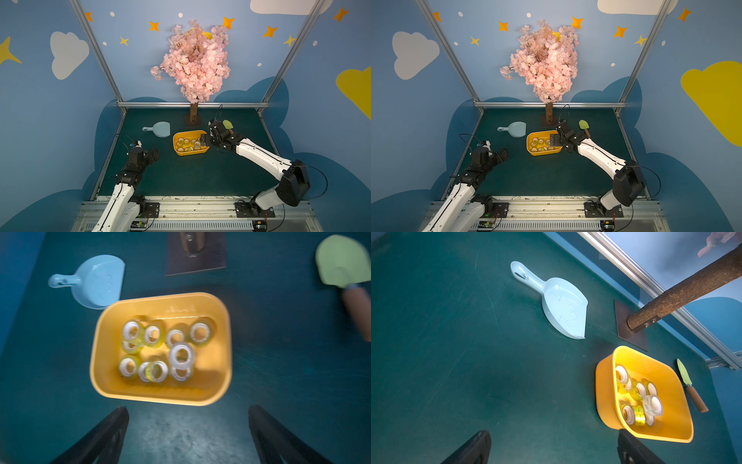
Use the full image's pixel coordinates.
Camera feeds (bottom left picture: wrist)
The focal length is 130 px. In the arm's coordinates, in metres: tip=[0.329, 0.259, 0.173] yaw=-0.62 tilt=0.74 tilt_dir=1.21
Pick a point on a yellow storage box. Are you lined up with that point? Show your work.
Yellow storage box: at (96, 360)
Spot straight below the gripper: (200, 399)
Gap right in the picture ≈ -0.195 m
Gap up in the picture ≈ 0.058 m
Picture right, in the arm's axes = (cos(yaw), sin(yaw)) = (cos(-0.62), sin(-0.62)) = (0.814, -0.581)
Picture up, in the arm's axes = (-sin(yaw), cos(yaw)) = (0.581, 0.814)
Move = gap right × picture right + gap up × picture up = -0.195 × (0.814, -0.581) + 0.058 × (0.581, 0.814) = (-0.125, 0.161) m
New position = tip + move = (0.329, 0.259) + (-0.125, 0.161) = (0.204, 0.420) m
Length of the move = √((-0.125)² + 0.161²) = 0.204 m
Lined up (within 0.02 m)? 0.204 ≥ 0.02, so no
